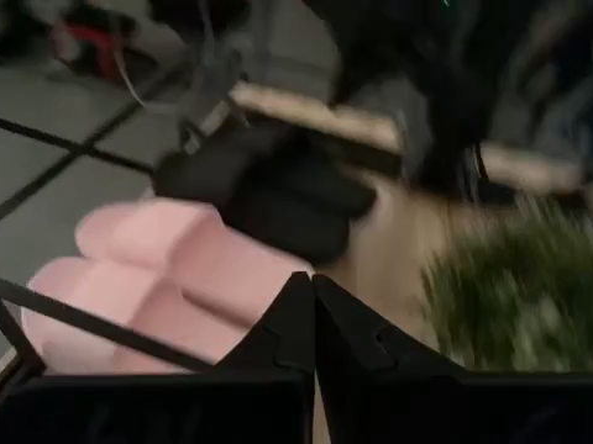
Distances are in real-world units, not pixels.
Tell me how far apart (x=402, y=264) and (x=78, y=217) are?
4.912ft

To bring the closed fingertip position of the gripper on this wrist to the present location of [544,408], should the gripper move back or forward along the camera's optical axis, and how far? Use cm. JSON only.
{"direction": "back", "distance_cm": 7.3}

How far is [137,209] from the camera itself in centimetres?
40.3

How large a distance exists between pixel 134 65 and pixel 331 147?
2.34 m

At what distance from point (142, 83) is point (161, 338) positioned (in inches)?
98.75

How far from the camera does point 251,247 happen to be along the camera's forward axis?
419 millimetres

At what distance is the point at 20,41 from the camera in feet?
8.02

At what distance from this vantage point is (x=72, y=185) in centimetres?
173.6

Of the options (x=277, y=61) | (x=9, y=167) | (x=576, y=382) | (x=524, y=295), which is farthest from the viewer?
(x=277, y=61)

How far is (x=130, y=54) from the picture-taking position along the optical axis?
99.87 inches

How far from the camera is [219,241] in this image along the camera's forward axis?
416mm

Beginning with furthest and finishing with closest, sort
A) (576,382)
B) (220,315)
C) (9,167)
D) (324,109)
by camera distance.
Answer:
(9,167), (324,109), (220,315), (576,382)

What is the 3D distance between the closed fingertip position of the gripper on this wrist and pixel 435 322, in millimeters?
249

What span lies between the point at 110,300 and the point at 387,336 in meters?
0.29

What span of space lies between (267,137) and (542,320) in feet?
1.17

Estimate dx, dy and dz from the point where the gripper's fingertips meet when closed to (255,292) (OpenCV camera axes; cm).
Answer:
(-4.4, 4.7, 26.6)

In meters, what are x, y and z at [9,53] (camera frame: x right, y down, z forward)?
(-1.806, -1.061, 2.399)

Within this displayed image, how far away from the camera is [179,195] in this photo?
1.426 feet

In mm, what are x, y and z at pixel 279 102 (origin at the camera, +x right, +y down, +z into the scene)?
(-34, -236, 793)

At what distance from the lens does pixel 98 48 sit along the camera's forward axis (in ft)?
7.50

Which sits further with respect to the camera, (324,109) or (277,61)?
(277,61)

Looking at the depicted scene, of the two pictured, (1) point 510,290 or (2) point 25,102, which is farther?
(2) point 25,102

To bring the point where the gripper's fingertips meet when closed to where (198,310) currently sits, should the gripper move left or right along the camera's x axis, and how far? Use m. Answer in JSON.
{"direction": "left", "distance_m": 0.093}

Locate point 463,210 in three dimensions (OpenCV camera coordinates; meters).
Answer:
(0.259, -0.018, 0.636)

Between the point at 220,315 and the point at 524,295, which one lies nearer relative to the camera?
the point at 524,295

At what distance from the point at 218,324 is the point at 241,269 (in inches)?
2.58

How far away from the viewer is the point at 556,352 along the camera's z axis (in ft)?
0.88
